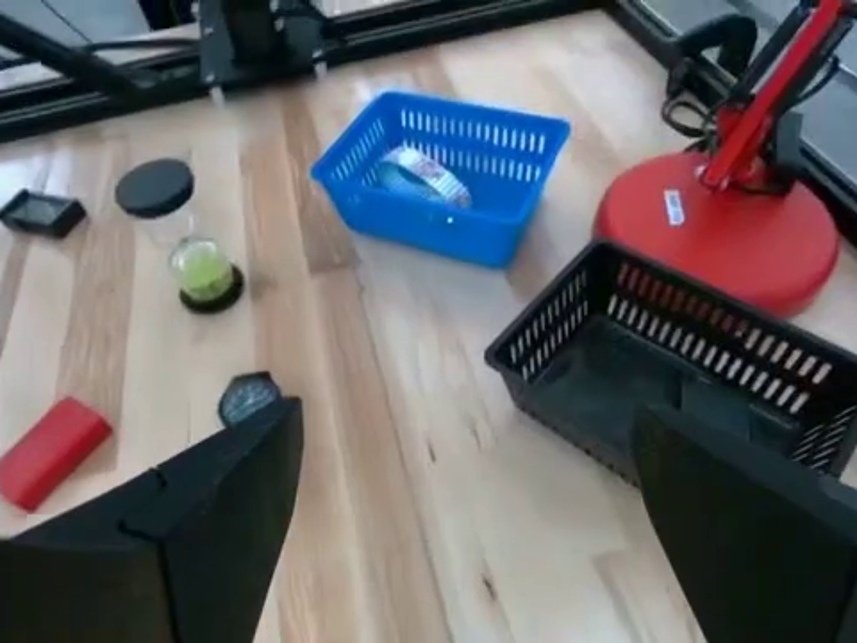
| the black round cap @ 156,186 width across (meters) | 0.044 |
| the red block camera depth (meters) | 0.339 |
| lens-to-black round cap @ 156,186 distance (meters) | 0.339 |
